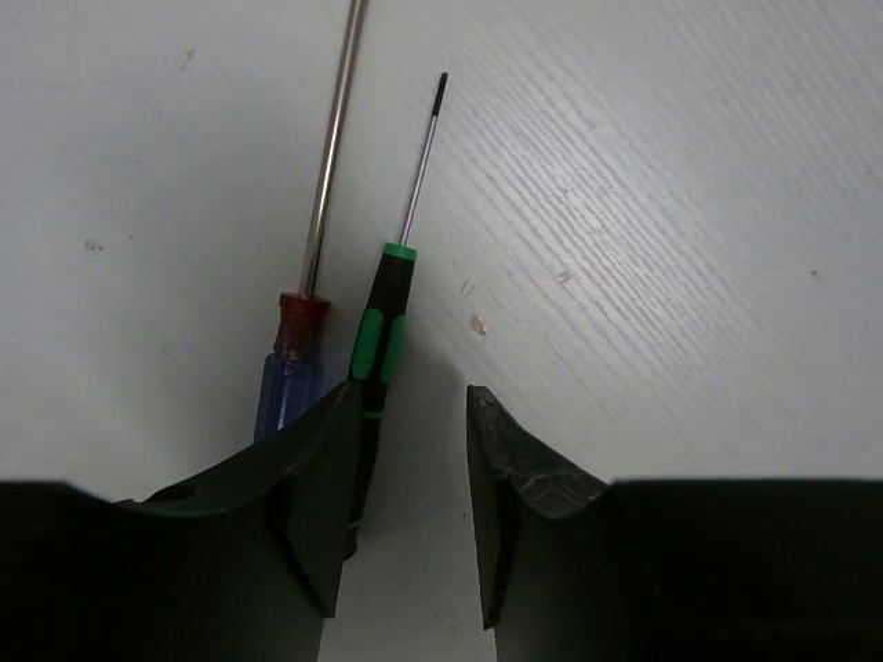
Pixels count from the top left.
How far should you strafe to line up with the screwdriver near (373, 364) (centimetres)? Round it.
left 1 centimetre
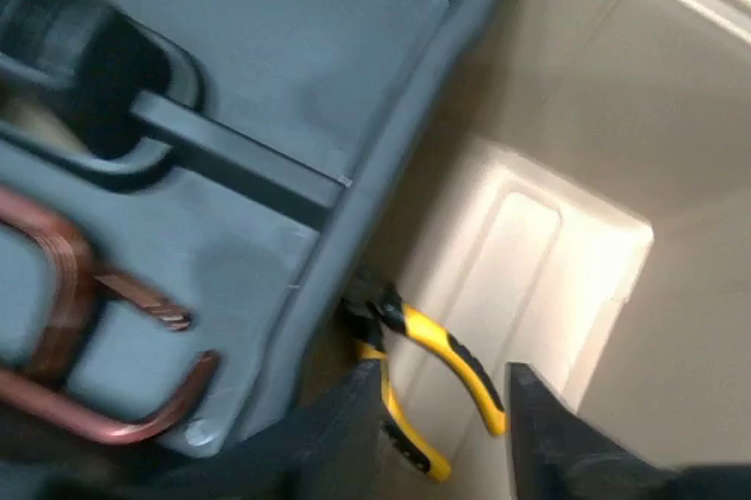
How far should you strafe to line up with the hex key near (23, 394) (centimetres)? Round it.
left 11 centimetres
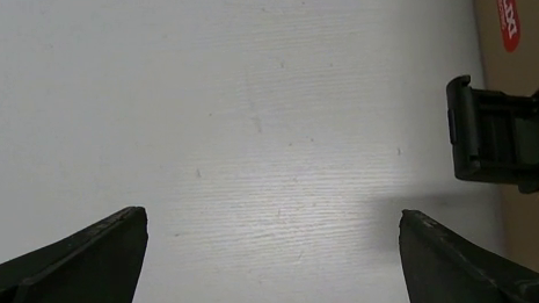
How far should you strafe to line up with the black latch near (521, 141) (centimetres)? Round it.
right 13 centimetres
